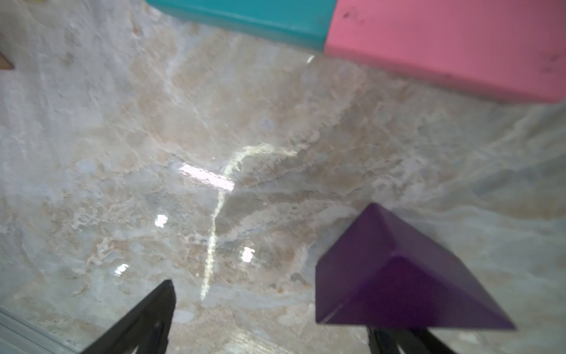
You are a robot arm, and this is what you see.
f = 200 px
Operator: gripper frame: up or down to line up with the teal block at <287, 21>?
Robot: up
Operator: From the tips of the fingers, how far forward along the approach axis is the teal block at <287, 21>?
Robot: 0.8 cm
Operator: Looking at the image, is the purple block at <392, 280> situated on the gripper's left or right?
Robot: right
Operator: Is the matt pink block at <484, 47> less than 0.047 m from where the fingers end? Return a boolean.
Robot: false
